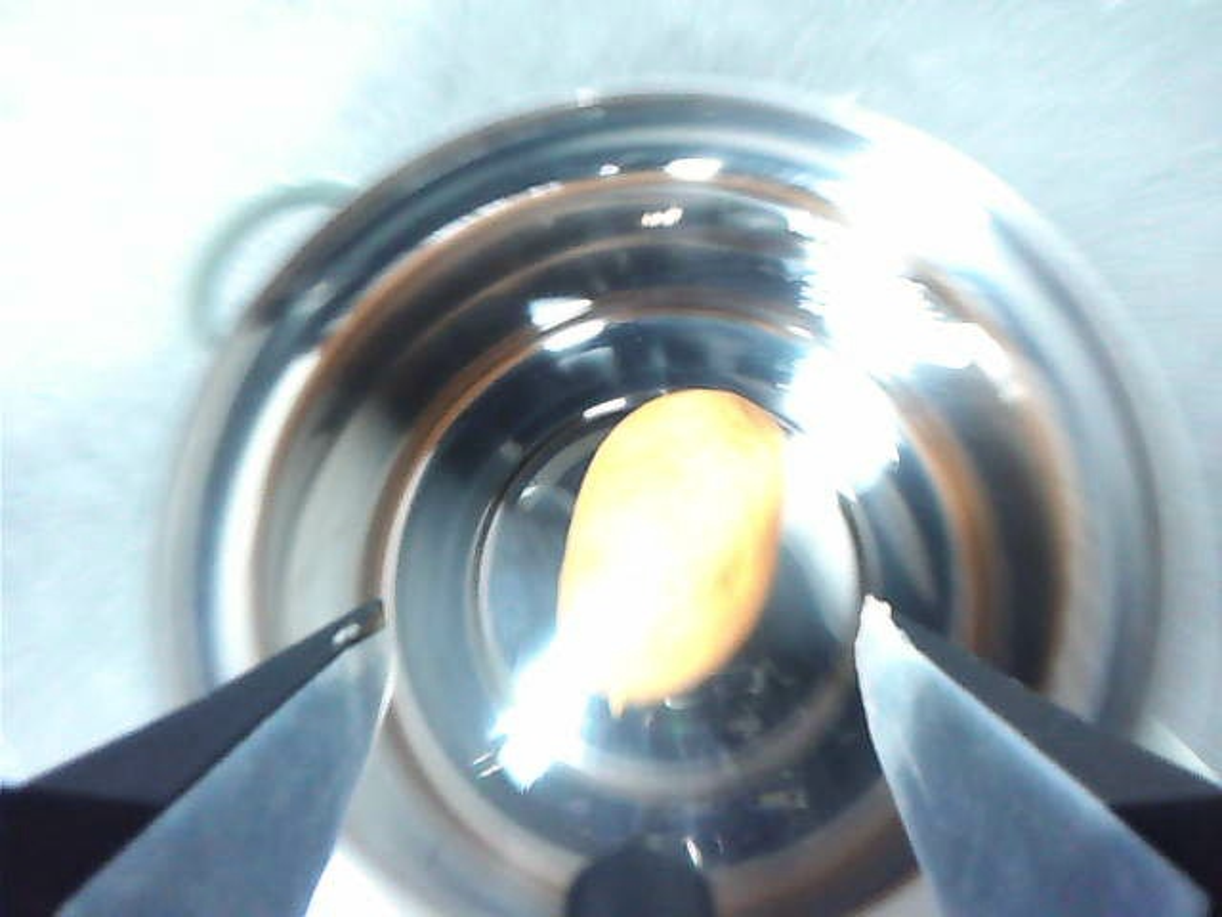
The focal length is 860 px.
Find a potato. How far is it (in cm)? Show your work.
Location: (673, 545)
Endpoints: (641, 704), (704, 390)
Span in pixels = √((704 - 641)² + (704 - 390)²) = 320 px
Real span ≈ 8.9 cm
Distance = focal length × real span / span in pixels = 860 × 8.9 / 320 = 23.9 cm
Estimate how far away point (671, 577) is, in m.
0.223
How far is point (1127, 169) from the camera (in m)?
0.348
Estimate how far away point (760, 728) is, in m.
0.277
